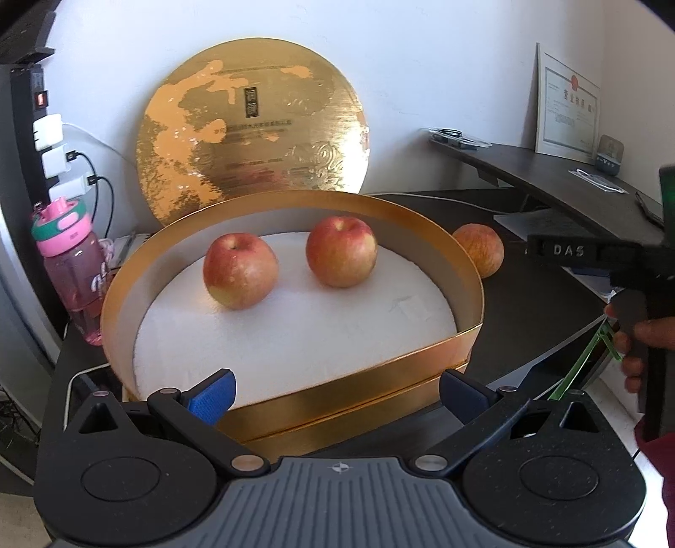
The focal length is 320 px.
The gold box seen at [460, 337] has a depth from the camera of 8 in.
The estimated distance from point [371, 388] to the gold box seen at [460, 337] is 3 in.
The camera sees the apple seen at [341, 251] at a depth of 12 in.
In the real scene, the apple seen at [341, 251] and point [512, 278] are separated by 11 in, point to point.
The extra depth of point [371, 388] over point [545, 434] is 6 in.
Relative to the camera, point [512, 278] sits at a depth of 16 in.
Measured in 3D, the distance from point [301, 91] to point [308, 204] is 7 in.
